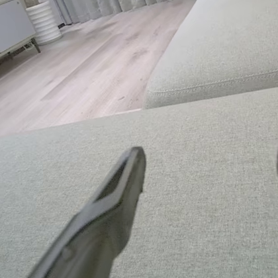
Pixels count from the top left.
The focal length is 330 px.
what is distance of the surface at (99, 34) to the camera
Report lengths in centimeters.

312.3 cm

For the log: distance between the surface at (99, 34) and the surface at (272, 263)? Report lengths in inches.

122.9 in

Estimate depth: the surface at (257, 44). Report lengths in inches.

25.1 in

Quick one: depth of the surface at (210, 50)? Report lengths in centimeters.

69.0 cm

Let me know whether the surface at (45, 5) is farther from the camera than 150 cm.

yep

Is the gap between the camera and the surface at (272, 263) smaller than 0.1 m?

nope

